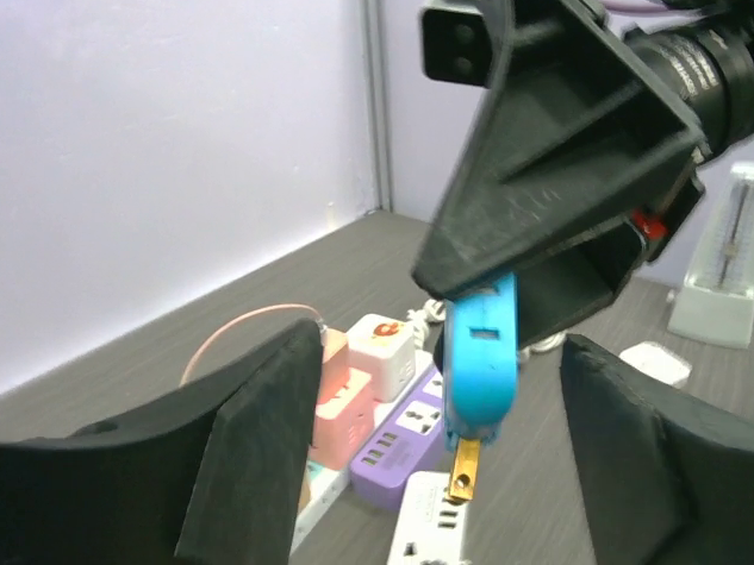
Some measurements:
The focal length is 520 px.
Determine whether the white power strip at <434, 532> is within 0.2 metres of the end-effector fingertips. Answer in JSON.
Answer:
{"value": false}
